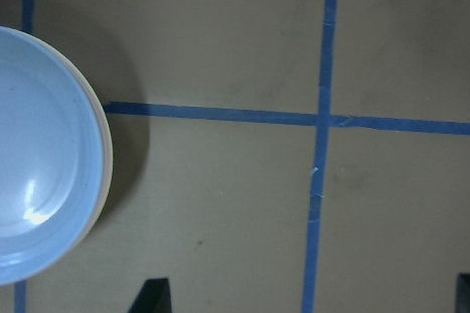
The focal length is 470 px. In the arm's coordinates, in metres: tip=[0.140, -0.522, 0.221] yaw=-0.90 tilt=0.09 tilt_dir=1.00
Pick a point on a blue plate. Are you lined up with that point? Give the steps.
Blue plate: at (33, 152)
Going straight down, the gripper lands at: (299, 179)
Offset right in the picture ≈ -0.219 m
Offset up in the picture ≈ 0.028 m
Picture right, in the arm's axes = (cos(yaw), sin(yaw)) = (cos(-0.90), sin(-0.90)) = (0.622, -0.783)
Picture up, in the arm's axes = (-sin(yaw), cos(yaw)) = (0.783, 0.622)
Move = offset right × picture right + offset up × picture up = -0.219 × (0.622, -0.783) + 0.028 × (0.783, 0.622) = (-0.114, 0.189) m
New position = tip + move = (0.140, -0.522) + (-0.114, 0.189) = (0.026, -0.333) m
Length of the move = √((-0.114)² + 0.189²) = 0.221 m
Lined up (within 0.02 m)? 0.221 ≥ 0.02, so no
